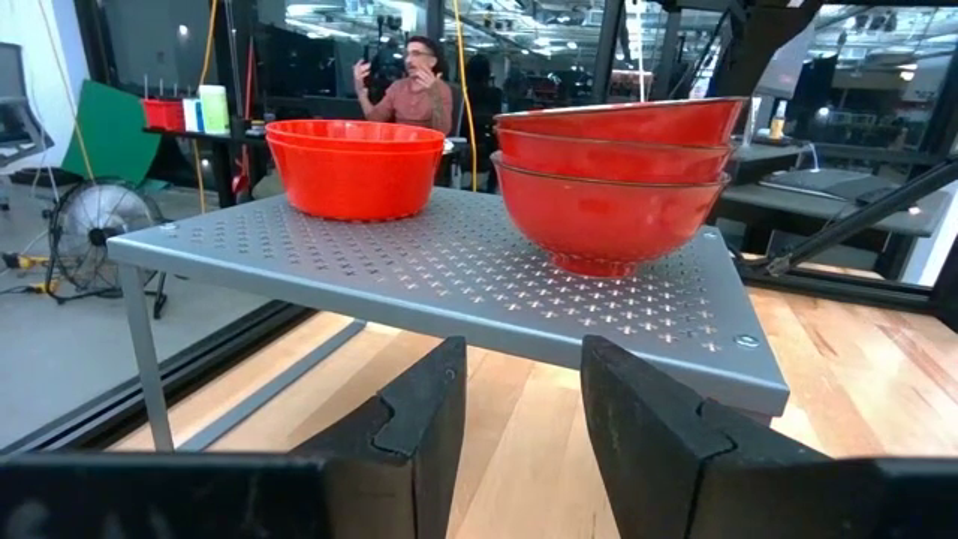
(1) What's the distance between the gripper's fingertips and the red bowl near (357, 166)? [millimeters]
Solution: 234mm
